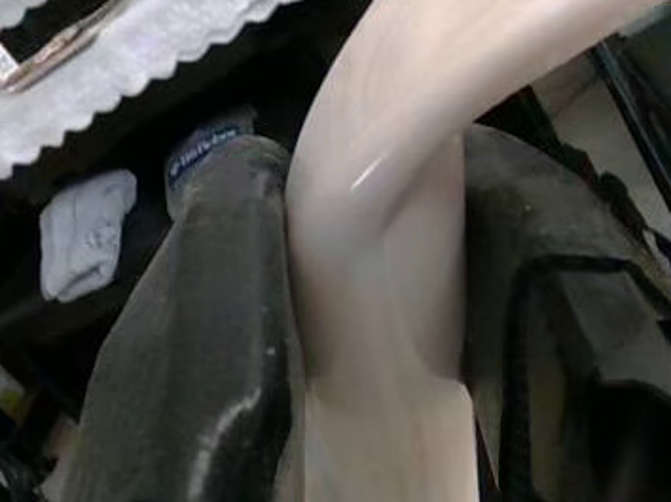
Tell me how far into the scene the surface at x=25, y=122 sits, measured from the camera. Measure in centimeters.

115.8 cm

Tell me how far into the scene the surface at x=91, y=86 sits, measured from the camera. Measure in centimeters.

111.9 cm

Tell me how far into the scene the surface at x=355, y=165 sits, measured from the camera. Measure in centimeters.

6.7 cm

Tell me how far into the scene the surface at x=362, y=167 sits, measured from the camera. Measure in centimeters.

6.7 cm

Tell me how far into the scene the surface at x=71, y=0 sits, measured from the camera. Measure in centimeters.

131.7 cm

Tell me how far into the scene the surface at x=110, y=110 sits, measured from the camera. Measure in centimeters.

113.6 cm

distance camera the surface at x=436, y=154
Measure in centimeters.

6.8 cm

